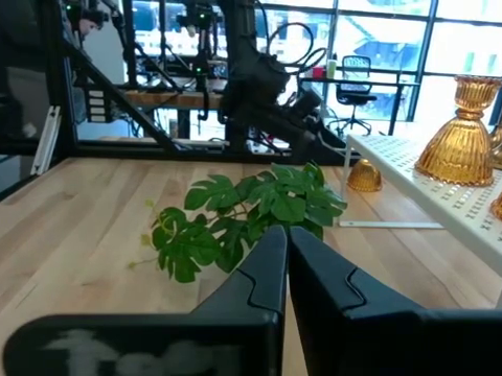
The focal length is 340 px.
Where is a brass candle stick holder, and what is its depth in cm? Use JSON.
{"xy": [454, 161], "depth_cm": 30.0}
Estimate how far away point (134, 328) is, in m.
0.034
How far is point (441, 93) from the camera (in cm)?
359.8
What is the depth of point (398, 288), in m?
0.378
